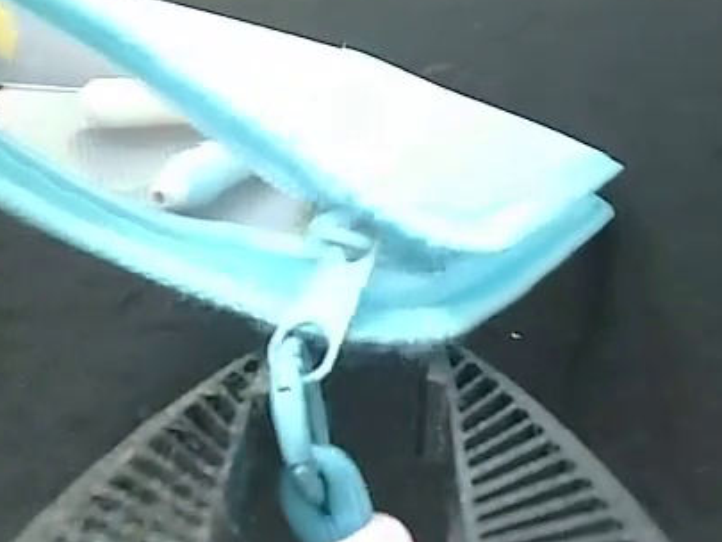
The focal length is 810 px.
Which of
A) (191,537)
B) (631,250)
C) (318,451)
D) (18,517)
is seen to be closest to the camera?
(191,537)

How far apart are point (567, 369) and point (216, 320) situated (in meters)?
0.109

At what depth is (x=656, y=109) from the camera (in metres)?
0.338

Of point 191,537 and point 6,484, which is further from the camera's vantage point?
point 6,484

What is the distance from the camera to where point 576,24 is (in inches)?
15.01

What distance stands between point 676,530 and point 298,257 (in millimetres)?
138

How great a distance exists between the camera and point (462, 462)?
103 millimetres

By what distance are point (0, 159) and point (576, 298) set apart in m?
0.185

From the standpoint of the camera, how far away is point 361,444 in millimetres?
222

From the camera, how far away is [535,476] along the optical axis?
100mm

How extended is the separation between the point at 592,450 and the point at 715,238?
0.105m

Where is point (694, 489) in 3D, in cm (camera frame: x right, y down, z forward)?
(9.1, 5.9, 22.3)

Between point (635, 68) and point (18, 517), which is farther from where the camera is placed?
point (635, 68)

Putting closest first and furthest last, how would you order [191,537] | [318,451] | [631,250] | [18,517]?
[191,537]
[318,451]
[18,517]
[631,250]

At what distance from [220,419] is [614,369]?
166mm

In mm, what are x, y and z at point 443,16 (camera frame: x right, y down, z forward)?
(39, -121, 381)

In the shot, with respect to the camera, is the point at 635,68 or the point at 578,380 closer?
the point at 578,380

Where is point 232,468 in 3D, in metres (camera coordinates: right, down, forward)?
(-0.016, 0.025, 0.104)

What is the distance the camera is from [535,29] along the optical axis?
37.7 centimetres

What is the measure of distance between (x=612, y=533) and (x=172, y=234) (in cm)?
8.8

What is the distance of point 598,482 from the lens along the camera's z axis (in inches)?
3.85

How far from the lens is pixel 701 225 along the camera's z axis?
29.2 cm

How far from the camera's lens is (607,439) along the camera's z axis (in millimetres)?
231
